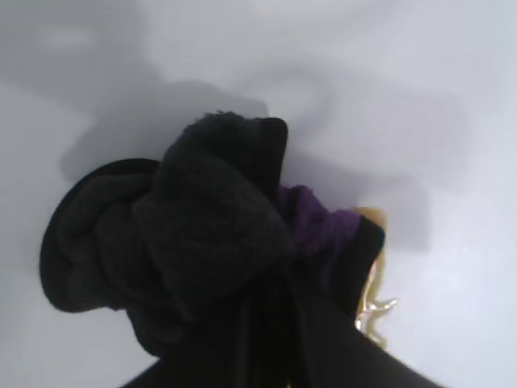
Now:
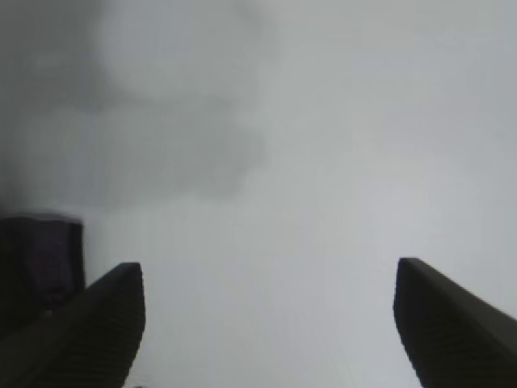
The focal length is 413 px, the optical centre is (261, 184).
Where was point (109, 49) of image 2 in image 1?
out of view
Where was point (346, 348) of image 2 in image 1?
out of view
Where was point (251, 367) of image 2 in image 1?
out of view
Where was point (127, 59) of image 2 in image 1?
out of view
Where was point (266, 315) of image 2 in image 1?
out of view
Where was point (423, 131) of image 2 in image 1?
out of view
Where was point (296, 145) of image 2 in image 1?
out of view
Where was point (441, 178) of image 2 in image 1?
out of view
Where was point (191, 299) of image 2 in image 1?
out of view
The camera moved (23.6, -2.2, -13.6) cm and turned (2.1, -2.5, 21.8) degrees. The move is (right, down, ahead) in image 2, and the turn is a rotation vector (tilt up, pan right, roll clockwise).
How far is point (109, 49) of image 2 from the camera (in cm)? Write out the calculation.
Match in image 1: out of view, so can't triangulate
Depth ≈ 25.5 cm
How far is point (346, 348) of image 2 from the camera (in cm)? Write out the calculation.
Match in image 1: out of view, so can't triangulate
Depth ≈ 28.4 cm
